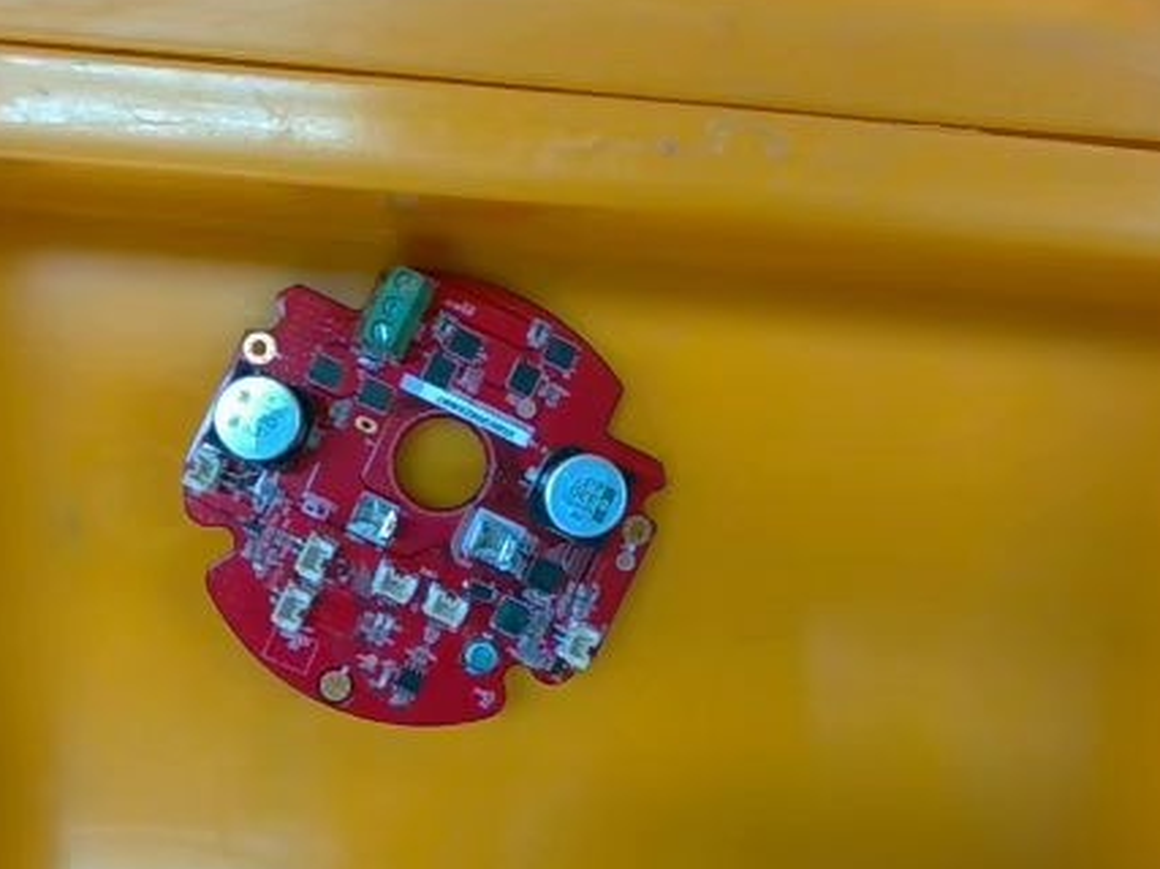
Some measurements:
For the circuit board seen at (x=397, y=571), the width is 9.0 centimeters.
The depth at the circuit board seen at (x=397, y=571) is 21.4 centimeters.
